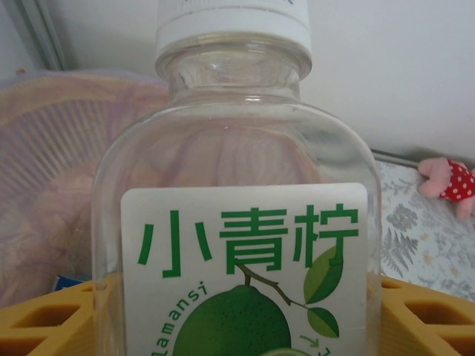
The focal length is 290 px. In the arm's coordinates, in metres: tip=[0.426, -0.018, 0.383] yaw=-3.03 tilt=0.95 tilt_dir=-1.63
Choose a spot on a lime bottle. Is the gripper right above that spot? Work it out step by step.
Lime bottle: pixel (245, 223)
Going straight down, the gripper lands at: (240, 286)
Offset right in the image ≈ -0.008 m
Offset up in the image ≈ 0.006 m
Image right, in the arm's axes = (cos(yaw), sin(yaw)) = (cos(-3.03), sin(-3.03)) = (-0.994, -0.111)
Image up, in the arm's axes = (-sin(yaw), cos(yaw)) = (0.111, -0.994)
Move = offset right × image right + offset up × image up = -0.008 × (-0.994, -0.111) + 0.006 × (0.111, -0.994) = (0.009, -0.005) m
New position = tip + move = (0.426, -0.018) + (0.009, -0.005) = (0.435, -0.023) m
Length of the move = √(0.009² + (-0.005)²) = 0.010 m
Lined up (within 0.02 m)? 0.010 < 0.02, so yes
